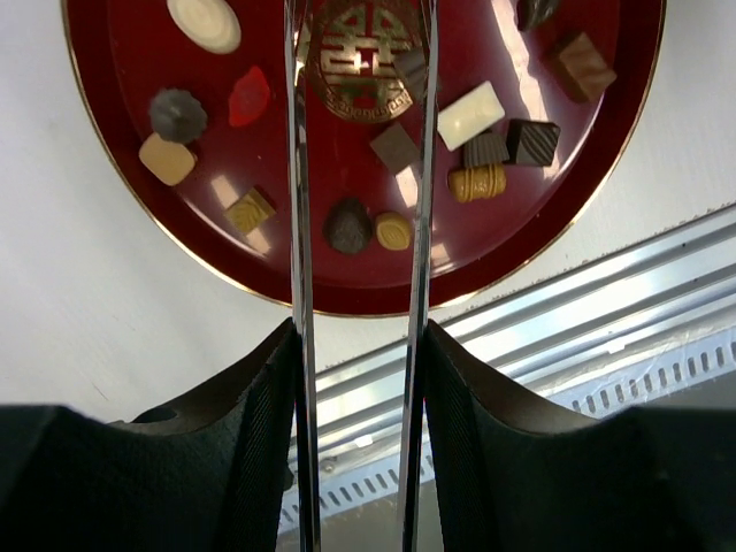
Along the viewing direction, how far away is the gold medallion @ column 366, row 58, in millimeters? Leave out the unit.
250
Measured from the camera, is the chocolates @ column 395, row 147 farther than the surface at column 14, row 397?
No
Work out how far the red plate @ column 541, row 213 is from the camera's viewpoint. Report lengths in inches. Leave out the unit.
11.1
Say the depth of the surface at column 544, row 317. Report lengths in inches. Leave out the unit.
12.6
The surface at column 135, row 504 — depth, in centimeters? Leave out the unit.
5.0
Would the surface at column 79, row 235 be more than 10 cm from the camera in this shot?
Yes
